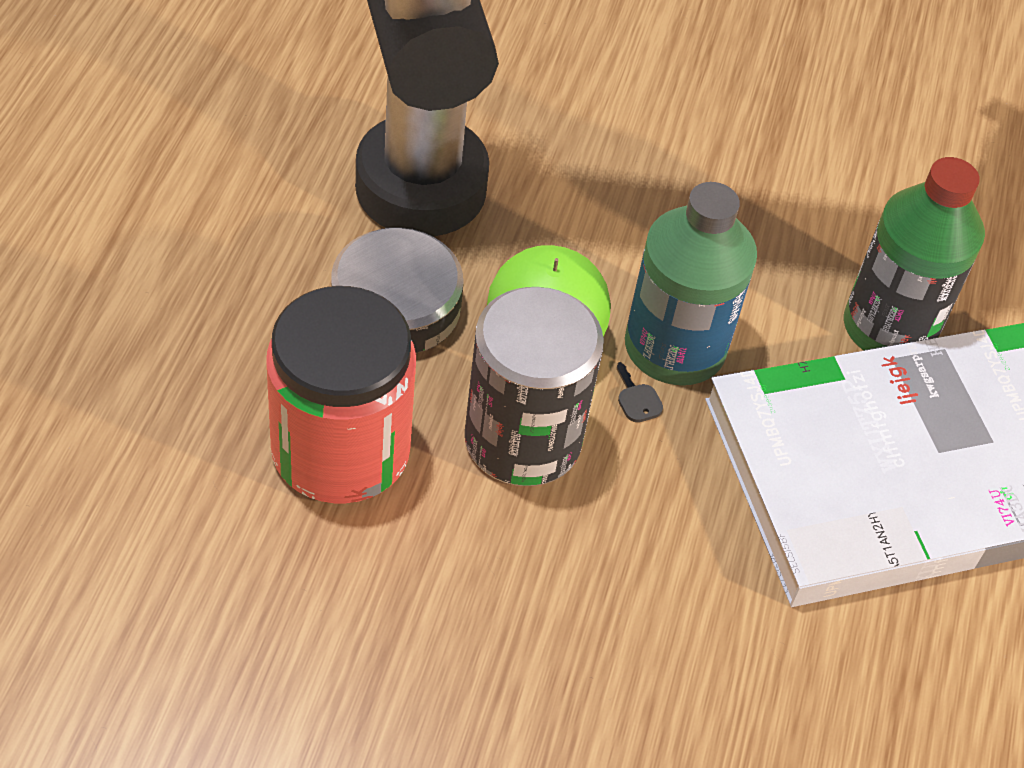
the bottle located at x=917, y=259 z distance from camera: 103.9 cm
foreground pick, point x=921, y=177 vs the can located at x=531, y=385: the can located at x=531, y=385
d(point x=81, y=415, the can located at x=531, y=385): 29.1 cm
depth to the key located at x=638, y=398: 107.8 cm
point x=168, y=467 z distance from camera: 102.1 cm
viewer distance to point x=81, y=415: 103.7 cm
point x=356, y=309 depth from viewpoint: 96.0 cm
point x=477, y=336 distance from viewpoint: 96.5 cm
